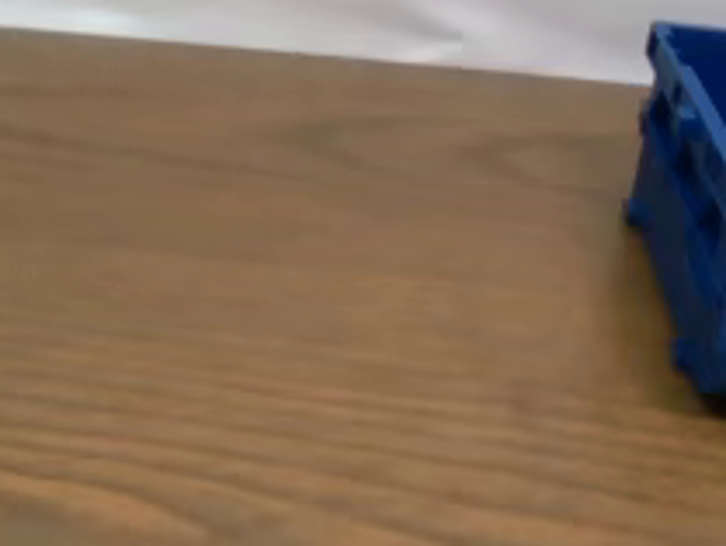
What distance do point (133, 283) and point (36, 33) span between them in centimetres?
24.3

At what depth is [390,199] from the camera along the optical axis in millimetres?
493

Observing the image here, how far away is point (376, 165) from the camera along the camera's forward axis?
20.47 inches

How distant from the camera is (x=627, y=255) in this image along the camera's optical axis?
0.469 m

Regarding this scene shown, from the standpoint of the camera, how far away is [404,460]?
1.166ft

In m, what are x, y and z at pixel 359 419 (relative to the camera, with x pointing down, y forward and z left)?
(0.048, 0.371, 0.001)

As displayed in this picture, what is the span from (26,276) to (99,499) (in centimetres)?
12.0

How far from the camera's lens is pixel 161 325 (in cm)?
40.4

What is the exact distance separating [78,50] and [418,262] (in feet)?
0.824

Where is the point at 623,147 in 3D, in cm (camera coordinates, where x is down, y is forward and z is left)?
(-6.1, 55.4, -12.7)

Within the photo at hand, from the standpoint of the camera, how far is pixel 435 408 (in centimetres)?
37.8

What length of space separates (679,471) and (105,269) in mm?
219

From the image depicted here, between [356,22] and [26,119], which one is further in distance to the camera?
[356,22]

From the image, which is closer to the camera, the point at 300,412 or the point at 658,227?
the point at 300,412

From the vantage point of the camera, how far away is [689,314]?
395 mm

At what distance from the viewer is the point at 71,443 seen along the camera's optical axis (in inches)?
13.72

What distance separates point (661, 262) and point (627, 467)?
0.102 metres

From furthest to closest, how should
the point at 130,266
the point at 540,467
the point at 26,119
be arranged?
the point at 26,119
the point at 130,266
the point at 540,467

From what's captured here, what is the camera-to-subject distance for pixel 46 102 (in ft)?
1.777

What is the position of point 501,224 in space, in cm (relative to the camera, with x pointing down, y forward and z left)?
(-2.1, 48.3, -5.9)

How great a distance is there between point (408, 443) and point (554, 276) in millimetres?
120

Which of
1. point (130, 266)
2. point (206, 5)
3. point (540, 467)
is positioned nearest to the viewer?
point (540, 467)
